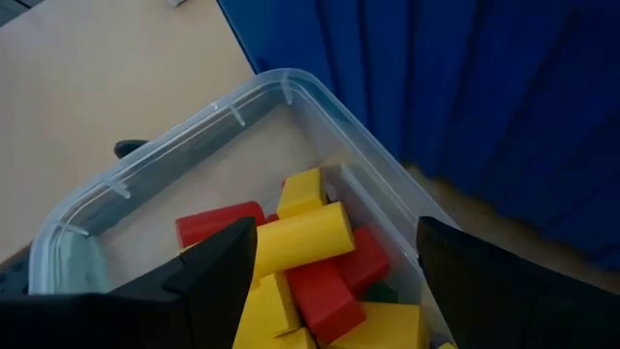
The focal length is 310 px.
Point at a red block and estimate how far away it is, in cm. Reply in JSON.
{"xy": [330, 308], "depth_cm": 17.3}
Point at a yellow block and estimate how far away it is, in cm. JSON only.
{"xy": [302, 199], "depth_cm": 20.1}
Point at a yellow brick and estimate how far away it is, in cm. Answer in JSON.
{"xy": [392, 329], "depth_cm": 17.5}
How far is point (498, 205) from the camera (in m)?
0.230
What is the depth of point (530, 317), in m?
0.060
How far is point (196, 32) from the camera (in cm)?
51.8
